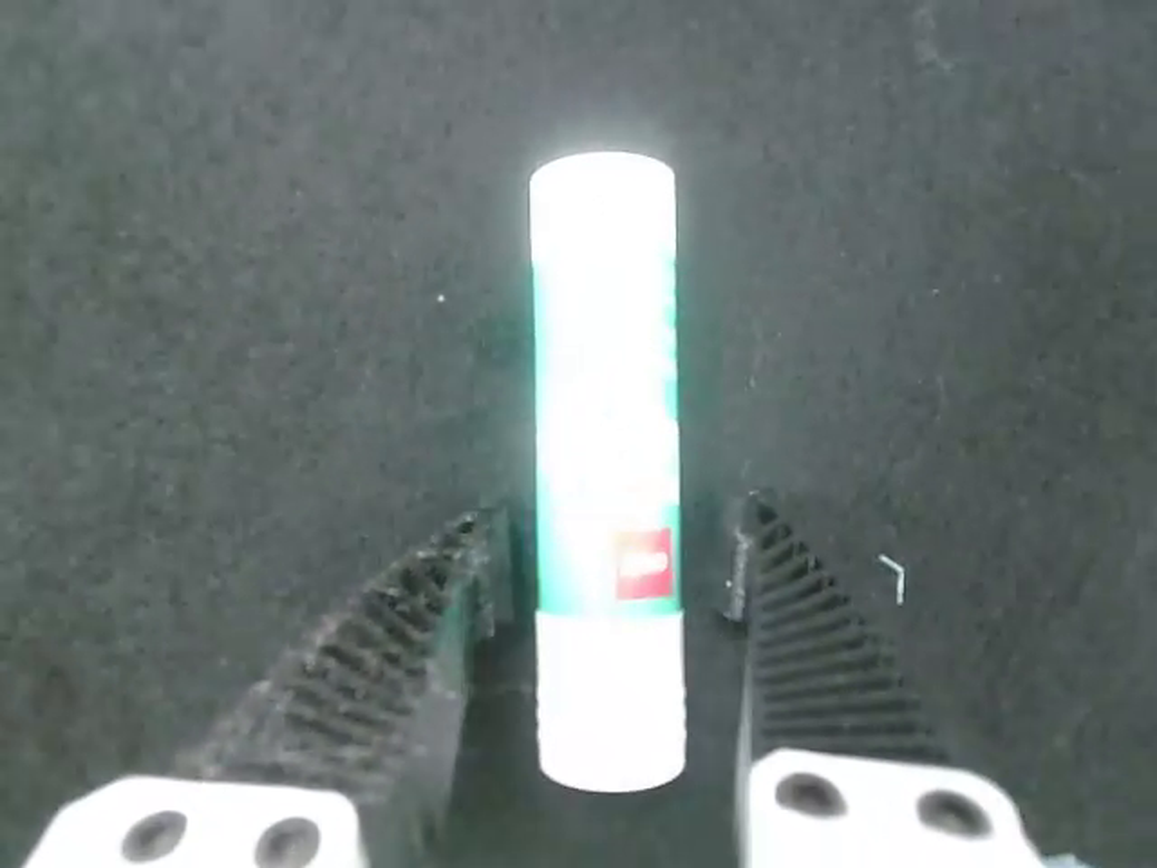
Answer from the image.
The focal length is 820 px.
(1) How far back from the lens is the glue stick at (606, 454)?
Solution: 0.113 m
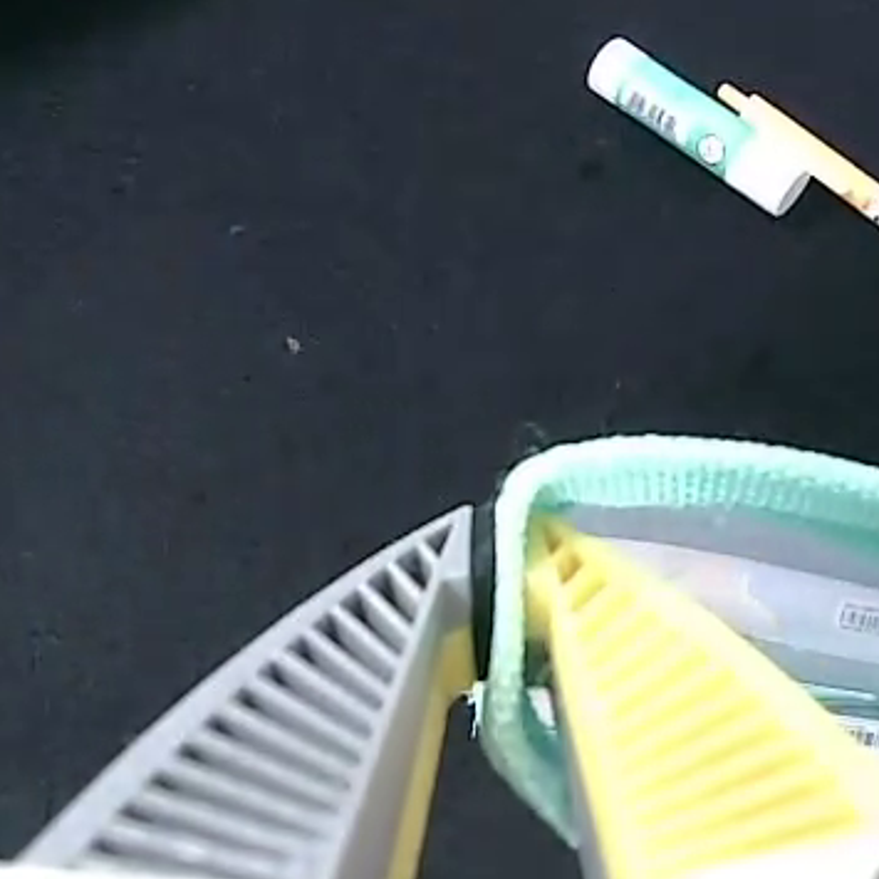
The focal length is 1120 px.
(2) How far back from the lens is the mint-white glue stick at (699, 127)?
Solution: 0.301 m
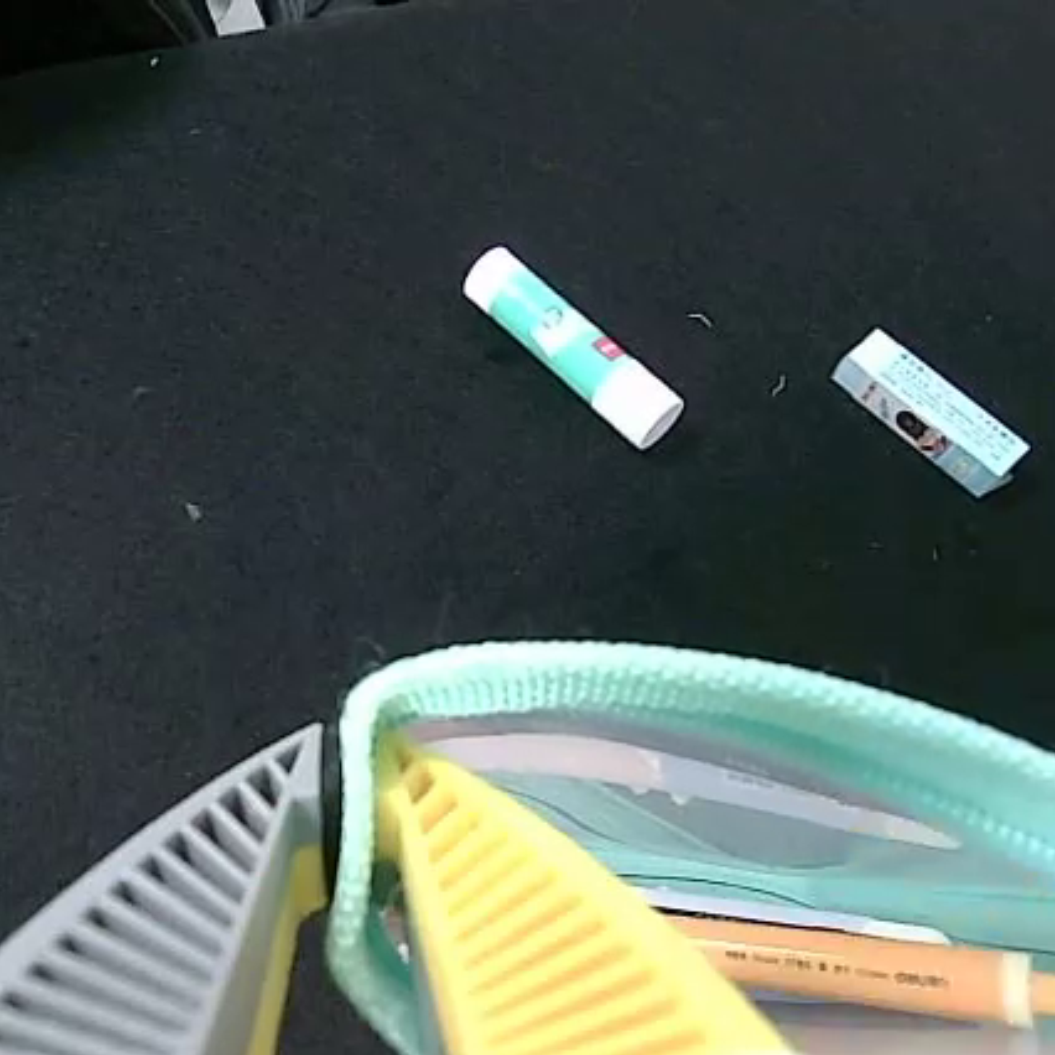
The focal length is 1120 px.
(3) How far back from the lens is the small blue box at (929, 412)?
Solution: 0.293 m
